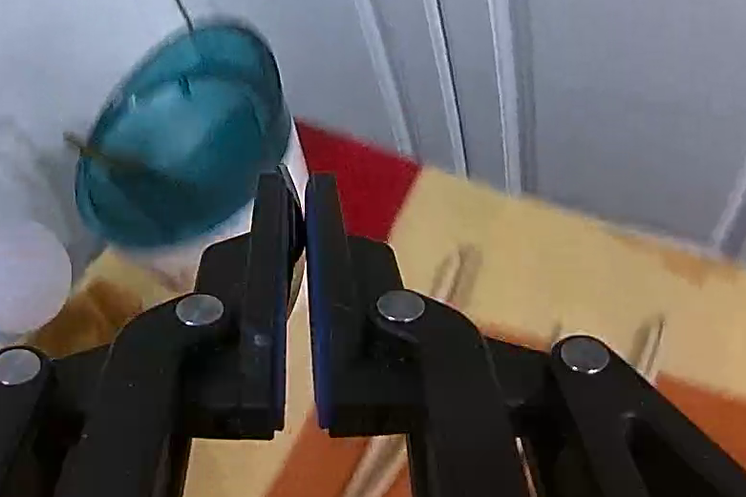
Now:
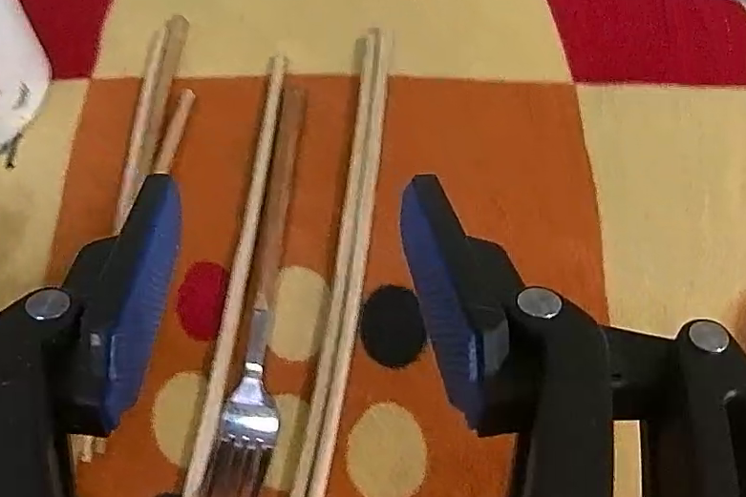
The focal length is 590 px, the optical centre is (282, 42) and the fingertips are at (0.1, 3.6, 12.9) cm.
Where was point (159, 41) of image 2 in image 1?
[451, 269]
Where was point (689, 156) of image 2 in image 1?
out of view
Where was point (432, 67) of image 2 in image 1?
[696, 369]
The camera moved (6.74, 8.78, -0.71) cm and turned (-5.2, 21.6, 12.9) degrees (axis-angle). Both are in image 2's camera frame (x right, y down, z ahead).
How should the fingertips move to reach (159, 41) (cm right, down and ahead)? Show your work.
Same point in image 1: (451, 269)
Lens distortion: too large to triangulate
Depth ≈ 33.6 cm
Right of the camera = (x − centre x) × depth / focal length = (159 − 282) × 33.6 / 590 = -7.0 cm
Down from the camera = (y − centre y) × depth / focal length = (41 − 42) × 33.6 / 590 = -0.1 cm
From the fingertips = (right, down, depth) − fingertips = (-7.0, -0.1, 33.6) − (0.1, 3.6, 12.9) = (-7.1, -3.7, 20.7) cm
Between the fingers? no
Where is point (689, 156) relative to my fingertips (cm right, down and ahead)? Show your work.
Same point in image 1: out of view, so can't triangulate
Depth ≈ 22.2 cm
Right of the camera ≈ 18.8 cm
Down from the camera ≈ 5.3 cm
From the fingertips = (right, down, depth) − fingertips = (18.8, 5.3, 22.2) − (0.1, 3.6, 12.9) = (18.7, 1.7, 9.3) cm
Between the fingers? no
